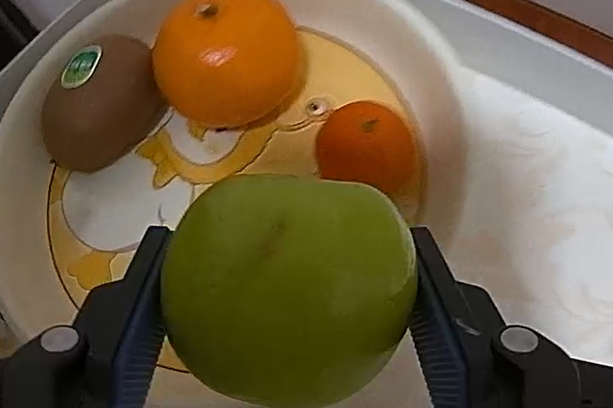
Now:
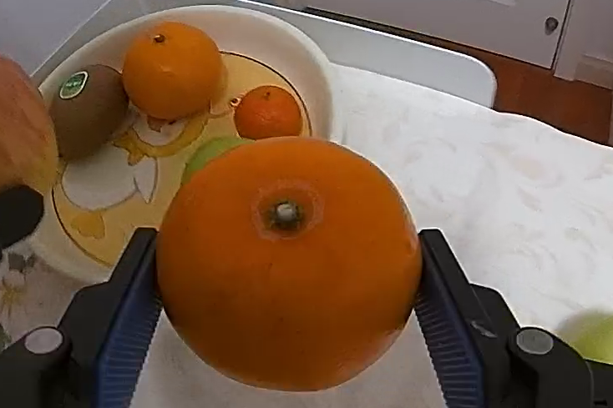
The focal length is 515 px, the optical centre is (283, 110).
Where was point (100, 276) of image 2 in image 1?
hidden
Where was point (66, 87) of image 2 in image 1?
[71, 68]
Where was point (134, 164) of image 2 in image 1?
[161, 188]
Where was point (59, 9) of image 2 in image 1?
out of view
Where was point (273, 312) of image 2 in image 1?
moved
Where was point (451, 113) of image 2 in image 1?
out of view
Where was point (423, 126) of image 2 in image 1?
[578, 184]
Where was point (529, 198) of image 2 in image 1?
out of view
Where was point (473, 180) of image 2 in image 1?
out of view
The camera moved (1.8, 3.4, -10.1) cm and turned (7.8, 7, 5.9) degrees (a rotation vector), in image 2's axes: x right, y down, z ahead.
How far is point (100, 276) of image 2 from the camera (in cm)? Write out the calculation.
Match in image 1: hidden, so can't triangulate
Estimated depth ≈ 22.3 cm
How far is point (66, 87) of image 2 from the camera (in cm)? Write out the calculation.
Match in image 1: (71, 68)
Lens distortion: too large to triangulate
Estimated depth ≈ 29.3 cm
